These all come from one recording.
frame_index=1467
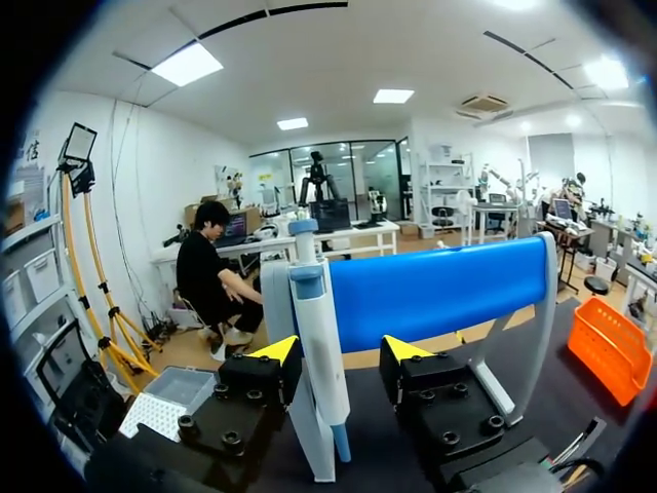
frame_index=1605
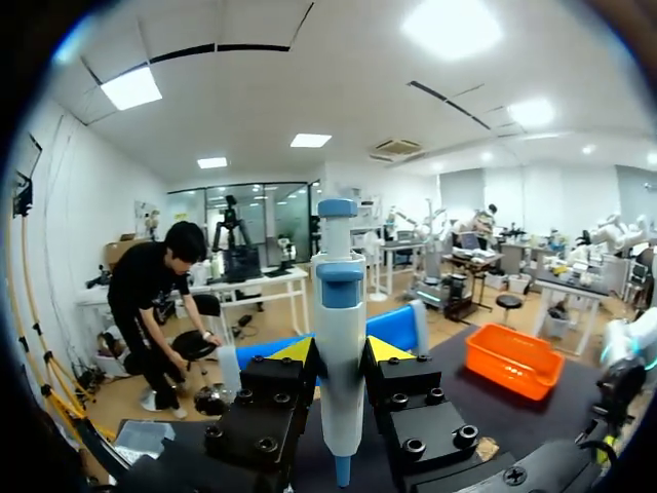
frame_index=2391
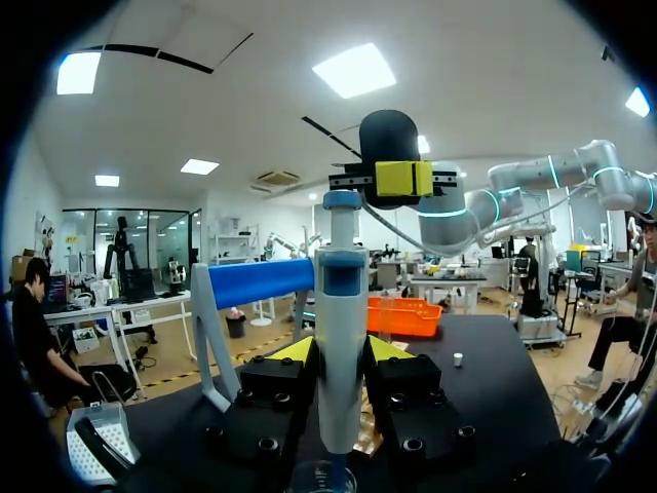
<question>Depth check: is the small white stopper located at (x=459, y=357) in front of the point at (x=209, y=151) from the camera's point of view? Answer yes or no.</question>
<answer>yes</answer>
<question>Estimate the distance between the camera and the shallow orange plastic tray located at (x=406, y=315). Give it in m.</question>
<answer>0.64 m</answer>
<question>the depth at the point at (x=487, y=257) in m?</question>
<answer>4.19 m</answer>
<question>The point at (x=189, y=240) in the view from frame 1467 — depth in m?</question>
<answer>1.14 m</answer>
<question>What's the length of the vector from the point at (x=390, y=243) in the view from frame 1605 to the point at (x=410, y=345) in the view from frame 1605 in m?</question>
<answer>3.16 m</answer>
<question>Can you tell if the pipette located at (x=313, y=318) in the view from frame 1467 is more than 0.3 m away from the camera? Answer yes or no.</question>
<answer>no</answer>
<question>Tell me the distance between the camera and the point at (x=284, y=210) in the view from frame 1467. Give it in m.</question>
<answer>4.20 m</answer>
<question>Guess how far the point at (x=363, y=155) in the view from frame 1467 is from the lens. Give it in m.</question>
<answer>5.37 m</answer>
